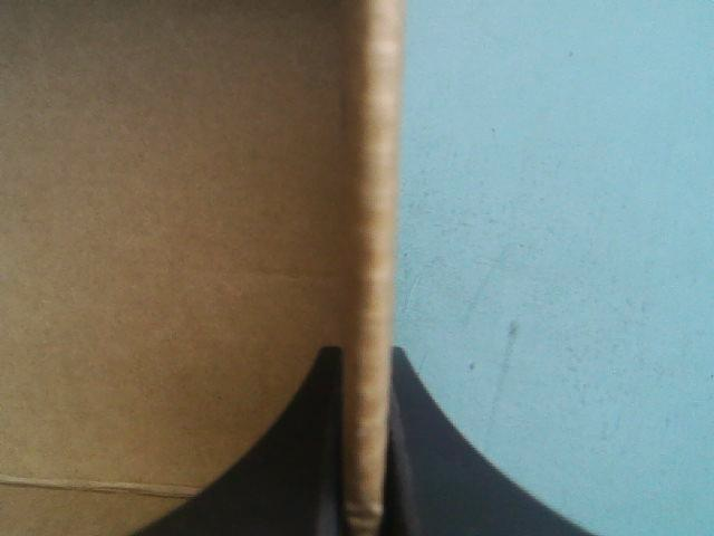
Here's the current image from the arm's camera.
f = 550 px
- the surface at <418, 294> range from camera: 0.378 m
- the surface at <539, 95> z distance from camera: 0.412 m
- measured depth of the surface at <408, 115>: 0.408 m
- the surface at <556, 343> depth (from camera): 0.371 m
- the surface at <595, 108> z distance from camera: 0.409 m
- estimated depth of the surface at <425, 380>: 0.365 m
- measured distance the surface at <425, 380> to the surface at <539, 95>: 0.225 m
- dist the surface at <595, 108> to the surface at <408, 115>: 0.137 m
